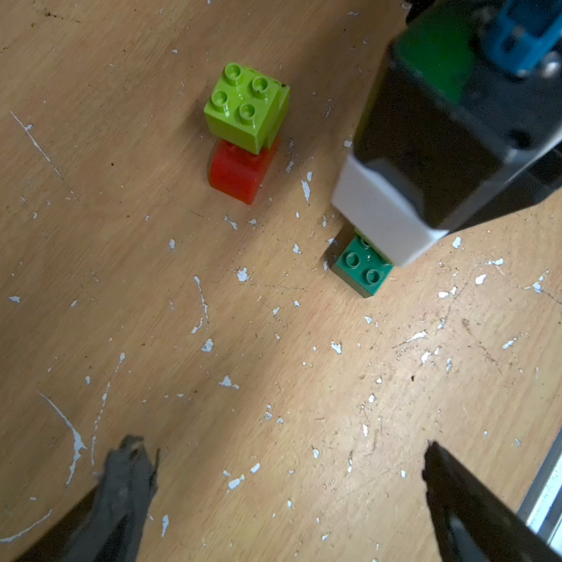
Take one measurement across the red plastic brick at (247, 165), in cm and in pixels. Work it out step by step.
Real size ~ 3.4 cm
Opposite edges: (216, 152), (265, 173)
Size in pixels = sqrt((265 - 216)**2 + (173 - 152)**2) = 53 px
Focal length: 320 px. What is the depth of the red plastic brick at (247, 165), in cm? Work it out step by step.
Depth = focal length * real size / size in pixels = 320 * 3.4 / 53 = 20.5 cm
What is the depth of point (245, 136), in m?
0.173
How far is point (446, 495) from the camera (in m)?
0.081
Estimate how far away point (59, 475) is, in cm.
19.9
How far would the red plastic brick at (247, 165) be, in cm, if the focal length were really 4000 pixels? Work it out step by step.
Depth = focal length * real size / size in pixels = 4000 * 3.4 / 53 = 256.6 cm
